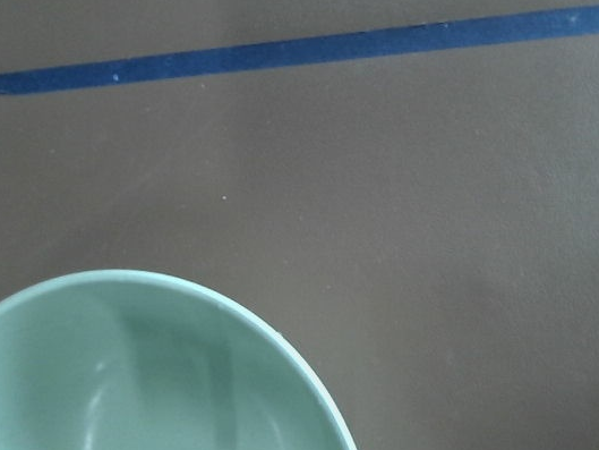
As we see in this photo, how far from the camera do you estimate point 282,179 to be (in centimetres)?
19.3

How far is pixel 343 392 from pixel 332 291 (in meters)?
0.035

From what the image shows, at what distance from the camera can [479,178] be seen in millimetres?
182

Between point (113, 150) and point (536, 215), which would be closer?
point (536, 215)

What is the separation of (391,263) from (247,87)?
8.5 cm

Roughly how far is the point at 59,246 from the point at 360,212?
0.117 metres

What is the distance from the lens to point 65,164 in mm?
207

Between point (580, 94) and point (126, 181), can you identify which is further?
point (126, 181)

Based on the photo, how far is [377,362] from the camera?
0.181 metres

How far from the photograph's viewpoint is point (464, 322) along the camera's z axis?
178mm

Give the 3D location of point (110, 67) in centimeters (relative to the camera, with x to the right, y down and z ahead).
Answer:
(-7.5, -6.2, 20.8)

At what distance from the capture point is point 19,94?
8.39 inches

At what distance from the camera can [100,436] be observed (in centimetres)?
18.5

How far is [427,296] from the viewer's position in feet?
0.593

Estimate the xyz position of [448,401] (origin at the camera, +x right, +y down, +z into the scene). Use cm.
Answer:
(5.0, 6.0, 17.6)

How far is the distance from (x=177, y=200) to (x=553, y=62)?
14.3 cm

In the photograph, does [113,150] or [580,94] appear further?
[113,150]

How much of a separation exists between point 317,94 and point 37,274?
0.421 ft

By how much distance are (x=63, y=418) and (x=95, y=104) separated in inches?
4.62

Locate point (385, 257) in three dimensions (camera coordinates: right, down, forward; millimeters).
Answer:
(30, 12, 184)

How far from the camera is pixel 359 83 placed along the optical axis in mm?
191
